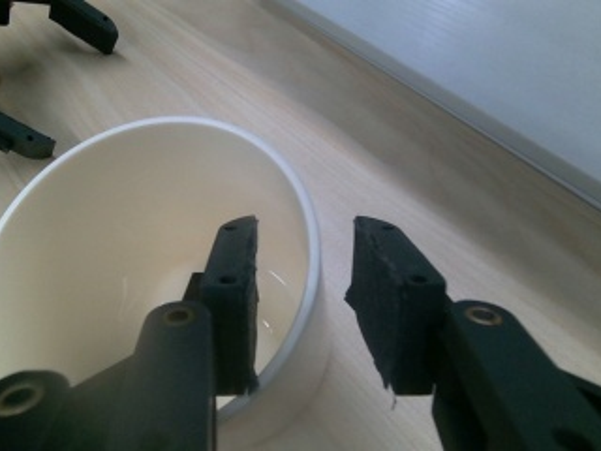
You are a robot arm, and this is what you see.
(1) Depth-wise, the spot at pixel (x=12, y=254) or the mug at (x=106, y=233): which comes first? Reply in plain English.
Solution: Of the spot at pixel (x=12, y=254) and the mug at (x=106, y=233), the one in front from the camera's view is the spot at pixel (x=12, y=254).
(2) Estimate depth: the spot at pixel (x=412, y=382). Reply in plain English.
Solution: The spot at pixel (x=412, y=382) has a depth from the camera of 8.1 centimetres.
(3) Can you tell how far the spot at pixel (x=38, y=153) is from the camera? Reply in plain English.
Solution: The spot at pixel (x=38, y=153) is at a depth of 21.4 centimetres.
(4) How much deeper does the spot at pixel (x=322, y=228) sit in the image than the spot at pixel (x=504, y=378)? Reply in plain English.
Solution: Along the viewing axis, the spot at pixel (x=322, y=228) lies beyond the spot at pixel (x=504, y=378) by 13.5 centimetres.
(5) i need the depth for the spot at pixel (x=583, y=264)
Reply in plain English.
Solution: Measured from the camera, the spot at pixel (x=583, y=264) is 17.5 centimetres away.
